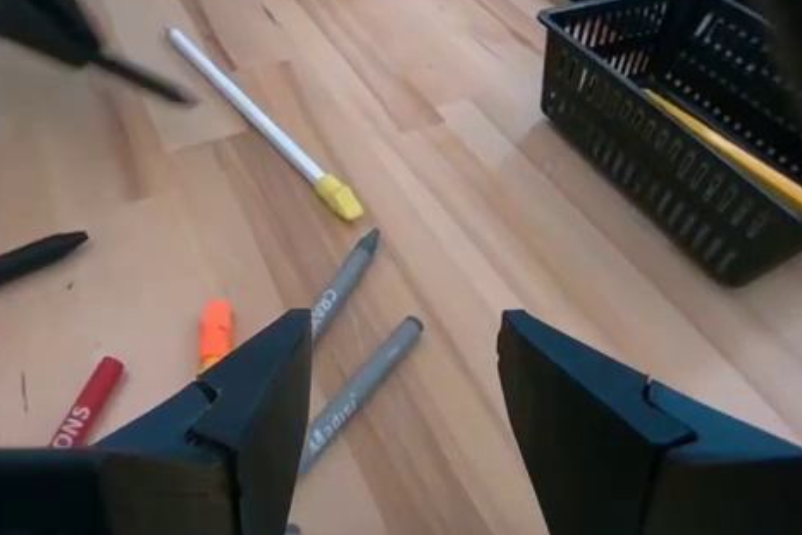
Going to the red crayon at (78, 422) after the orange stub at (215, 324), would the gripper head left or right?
Left.
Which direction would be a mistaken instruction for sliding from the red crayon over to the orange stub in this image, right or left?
Left.
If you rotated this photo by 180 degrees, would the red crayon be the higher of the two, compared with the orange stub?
Yes.
